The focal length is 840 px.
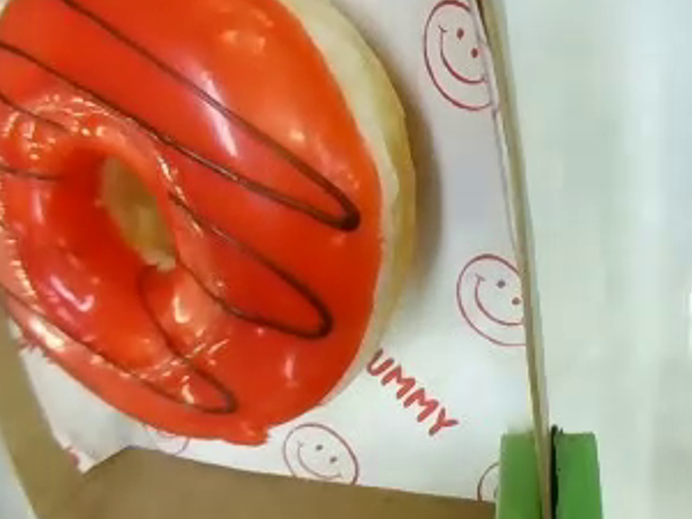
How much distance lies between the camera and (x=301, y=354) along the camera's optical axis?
0.410ft

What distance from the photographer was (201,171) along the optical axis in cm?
11.7

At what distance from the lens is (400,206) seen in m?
0.122

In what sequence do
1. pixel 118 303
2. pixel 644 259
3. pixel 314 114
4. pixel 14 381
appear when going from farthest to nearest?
1. pixel 644 259
2. pixel 14 381
3. pixel 118 303
4. pixel 314 114

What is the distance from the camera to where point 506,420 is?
14.3 cm

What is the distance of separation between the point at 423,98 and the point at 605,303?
12.7 cm

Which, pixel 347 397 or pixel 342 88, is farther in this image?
pixel 347 397

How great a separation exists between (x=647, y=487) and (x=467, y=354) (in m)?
0.134

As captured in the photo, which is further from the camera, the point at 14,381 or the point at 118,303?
the point at 14,381

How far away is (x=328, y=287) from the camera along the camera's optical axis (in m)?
0.119

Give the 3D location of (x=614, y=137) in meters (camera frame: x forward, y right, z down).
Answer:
(0.215, 0.072, -0.033)

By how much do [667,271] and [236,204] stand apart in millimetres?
145

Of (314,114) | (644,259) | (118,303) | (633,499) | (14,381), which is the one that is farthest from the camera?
(633,499)

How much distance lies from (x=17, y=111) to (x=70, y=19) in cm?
2.0

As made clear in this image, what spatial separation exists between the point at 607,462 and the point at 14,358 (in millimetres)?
173

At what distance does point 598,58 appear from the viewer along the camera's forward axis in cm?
21.0

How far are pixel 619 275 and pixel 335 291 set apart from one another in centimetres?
13.1

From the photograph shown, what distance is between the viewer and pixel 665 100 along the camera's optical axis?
20.5cm

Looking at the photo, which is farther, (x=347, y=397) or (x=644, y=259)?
(x=644, y=259)

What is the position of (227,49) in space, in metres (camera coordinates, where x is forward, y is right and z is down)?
(0.111, -0.017, -0.028)

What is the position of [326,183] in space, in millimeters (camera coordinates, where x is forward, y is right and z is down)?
(113, -3, -10)

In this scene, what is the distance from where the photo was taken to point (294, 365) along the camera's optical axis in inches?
4.96

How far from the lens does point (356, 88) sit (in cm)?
11.6
